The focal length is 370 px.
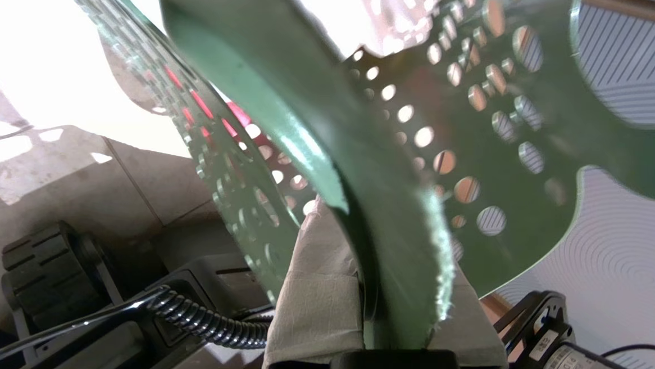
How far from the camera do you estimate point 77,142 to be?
1.344 ft

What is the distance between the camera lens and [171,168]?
0.49m

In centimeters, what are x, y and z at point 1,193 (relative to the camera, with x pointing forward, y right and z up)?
(37.7, -33.7, -1.0)

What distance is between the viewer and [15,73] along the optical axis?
34.9cm

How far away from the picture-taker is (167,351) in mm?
283

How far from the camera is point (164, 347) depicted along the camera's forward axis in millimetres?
285

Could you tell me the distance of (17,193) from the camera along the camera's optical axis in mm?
385

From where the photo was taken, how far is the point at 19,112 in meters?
0.36

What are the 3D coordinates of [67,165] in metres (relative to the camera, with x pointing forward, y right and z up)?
(0.409, -0.292, 0.022)

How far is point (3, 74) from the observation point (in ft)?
1.13

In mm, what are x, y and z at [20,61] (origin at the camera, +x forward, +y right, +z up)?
(349, -292, 117)

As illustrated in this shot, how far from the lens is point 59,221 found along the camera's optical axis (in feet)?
1.29

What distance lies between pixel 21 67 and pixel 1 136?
0.07 m
